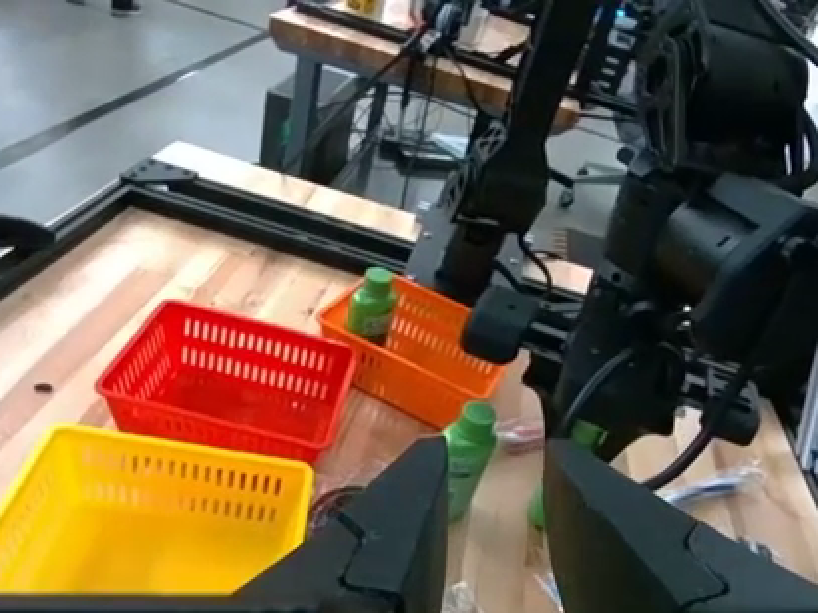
[INFO] depth reading for the green bottle at <468, 434>: 41 centimetres
[INFO] the yellow basket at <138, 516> along-axis offset from the fingertips: 24 centimetres
[INFO] the yellow basket in-plane TCP correction: Left: 19 centimetres and down: 17 centimetres
